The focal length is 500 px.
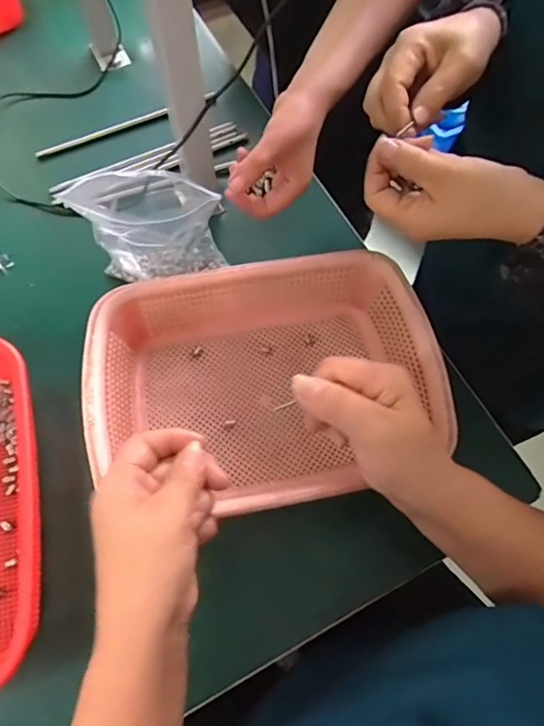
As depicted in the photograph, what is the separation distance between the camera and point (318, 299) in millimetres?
509

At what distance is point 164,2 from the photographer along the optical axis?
1.205ft

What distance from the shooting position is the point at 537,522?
0.350 meters

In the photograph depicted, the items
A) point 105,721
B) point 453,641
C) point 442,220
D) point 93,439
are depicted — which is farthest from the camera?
point 93,439

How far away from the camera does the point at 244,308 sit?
1.653 feet

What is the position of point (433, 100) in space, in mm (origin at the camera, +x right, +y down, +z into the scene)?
(117, -190, 362)

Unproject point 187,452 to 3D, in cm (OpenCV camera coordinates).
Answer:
(-5.5, 5.8, 32.5)

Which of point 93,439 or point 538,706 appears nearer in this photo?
point 538,706

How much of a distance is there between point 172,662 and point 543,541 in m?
0.254

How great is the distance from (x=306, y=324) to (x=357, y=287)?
66 mm

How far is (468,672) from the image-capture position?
260mm

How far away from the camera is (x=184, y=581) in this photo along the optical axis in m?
0.278

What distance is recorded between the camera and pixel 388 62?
1.217ft

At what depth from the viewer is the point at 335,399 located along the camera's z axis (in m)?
0.301

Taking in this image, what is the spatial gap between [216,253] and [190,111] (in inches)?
5.87

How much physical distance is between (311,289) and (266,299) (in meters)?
0.046

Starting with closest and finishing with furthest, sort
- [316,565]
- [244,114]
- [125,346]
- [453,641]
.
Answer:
[453,641]
[125,346]
[316,565]
[244,114]

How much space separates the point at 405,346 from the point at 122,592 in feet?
1.027

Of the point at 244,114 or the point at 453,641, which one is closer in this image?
the point at 453,641

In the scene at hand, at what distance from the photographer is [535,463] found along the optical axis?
119.9cm

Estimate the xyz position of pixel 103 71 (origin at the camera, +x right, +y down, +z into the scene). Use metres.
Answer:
(-0.238, -0.411, 0.706)

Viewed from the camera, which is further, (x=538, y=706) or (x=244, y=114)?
(x=244, y=114)

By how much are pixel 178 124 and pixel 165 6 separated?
4.28 inches
